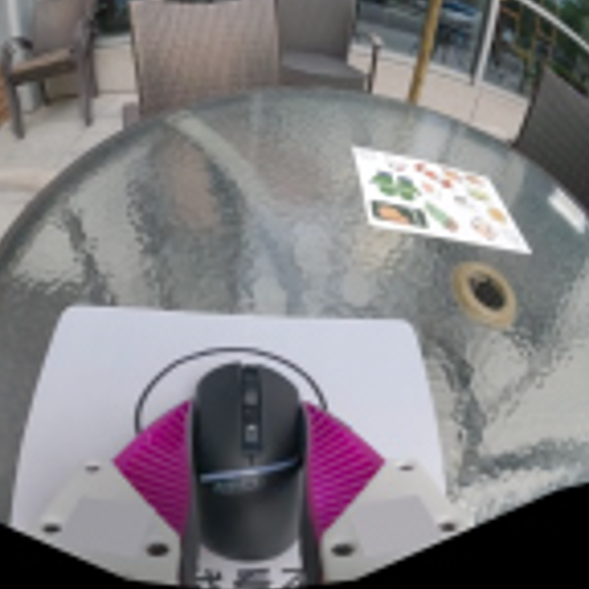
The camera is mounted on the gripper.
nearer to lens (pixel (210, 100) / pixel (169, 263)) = pixel (169, 263)
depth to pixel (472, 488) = 19.4 cm
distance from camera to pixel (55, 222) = 28.4 cm
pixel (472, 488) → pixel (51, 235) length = 40.6 cm
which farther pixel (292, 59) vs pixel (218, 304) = pixel (292, 59)
